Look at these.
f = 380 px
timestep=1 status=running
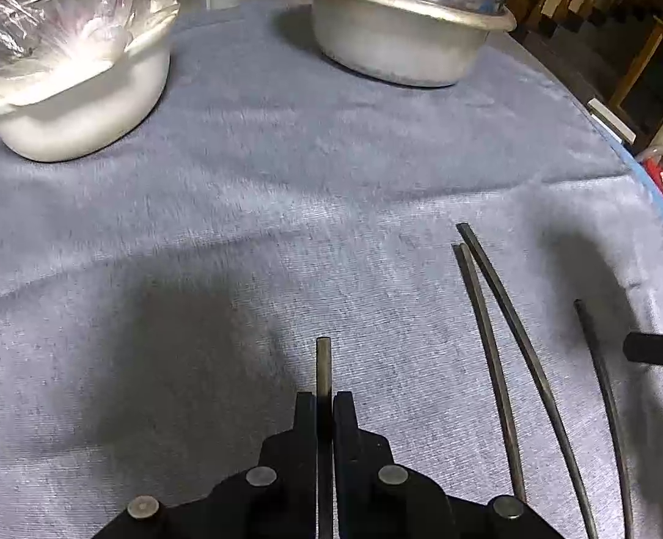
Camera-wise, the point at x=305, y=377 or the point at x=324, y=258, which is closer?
the point at x=305, y=377
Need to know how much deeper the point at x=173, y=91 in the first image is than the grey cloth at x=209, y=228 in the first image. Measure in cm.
7.3 centimeters
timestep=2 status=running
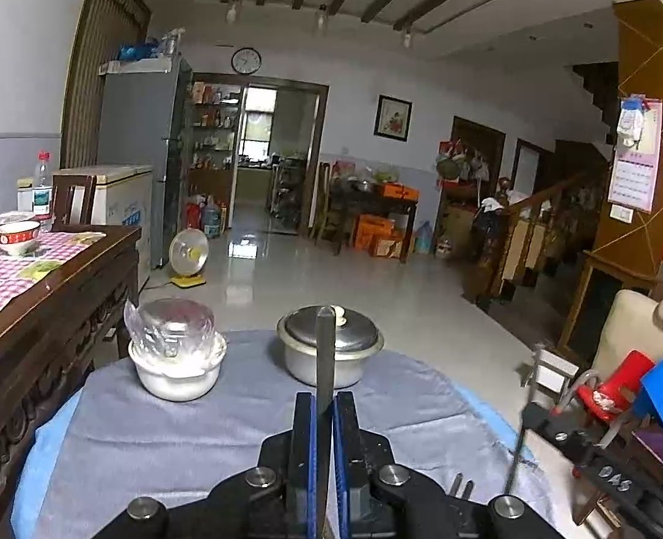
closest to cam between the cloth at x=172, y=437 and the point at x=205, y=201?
the cloth at x=172, y=437
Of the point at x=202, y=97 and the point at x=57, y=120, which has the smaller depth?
the point at x=57, y=120
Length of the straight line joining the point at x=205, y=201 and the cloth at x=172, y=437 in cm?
417.7 centimeters
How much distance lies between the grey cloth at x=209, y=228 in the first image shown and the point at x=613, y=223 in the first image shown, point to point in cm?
35.1 centimeters
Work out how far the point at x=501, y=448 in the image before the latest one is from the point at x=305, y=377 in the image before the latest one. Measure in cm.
11.3 centimeters
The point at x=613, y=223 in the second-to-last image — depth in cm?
28.6 centimeters
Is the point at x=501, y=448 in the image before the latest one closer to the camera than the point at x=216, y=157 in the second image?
yep
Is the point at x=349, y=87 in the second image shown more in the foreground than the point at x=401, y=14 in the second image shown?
nope
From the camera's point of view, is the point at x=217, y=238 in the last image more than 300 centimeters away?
yep
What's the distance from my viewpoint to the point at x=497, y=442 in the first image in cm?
17.0 centimeters
